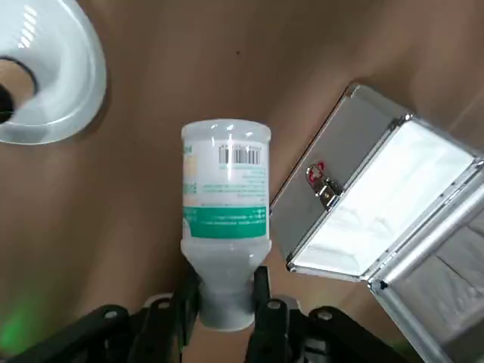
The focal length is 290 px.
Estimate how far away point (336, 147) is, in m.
0.378
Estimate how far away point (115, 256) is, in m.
0.484
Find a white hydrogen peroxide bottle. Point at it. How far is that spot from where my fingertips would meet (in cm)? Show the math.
Where the fingertips would meet: at (227, 280), depth ≈ 15.6 cm
White hydrogen peroxide bottle: at (225, 242), depth ≈ 12.9 cm
Ahead = object depth − fingertip depth = 12.9 − 15.6 = -2.7 cm
Right of the fingertips ≈ 0.1 cm
Down from the fingertips ≈ -2.6 cm
Distance = √(ahead² + right² + down²) = √((-2.7)² + 0.1² + (-2.6)²) = 3.7 cm
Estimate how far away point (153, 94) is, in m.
0.347
